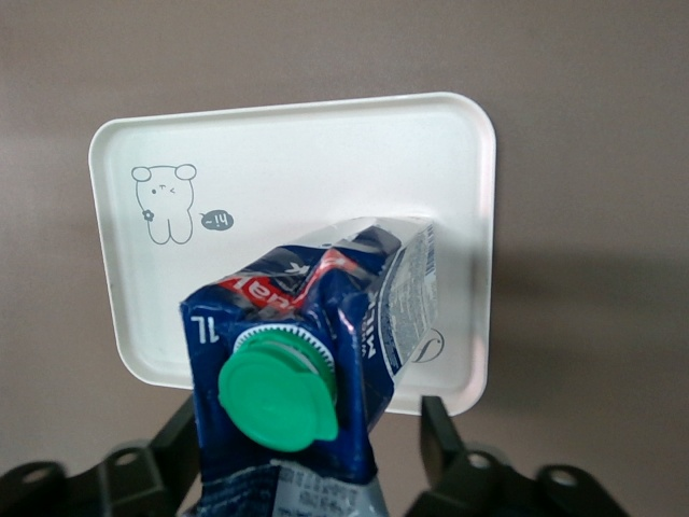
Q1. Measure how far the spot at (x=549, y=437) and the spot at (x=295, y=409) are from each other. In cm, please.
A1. 25.7

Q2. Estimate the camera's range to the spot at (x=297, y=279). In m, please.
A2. 0.118

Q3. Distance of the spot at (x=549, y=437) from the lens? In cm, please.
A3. 28.9

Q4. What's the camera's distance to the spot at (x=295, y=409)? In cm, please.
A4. 10.3

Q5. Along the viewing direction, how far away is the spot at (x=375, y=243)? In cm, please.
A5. 15.7

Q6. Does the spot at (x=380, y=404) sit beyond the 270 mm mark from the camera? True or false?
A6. False.

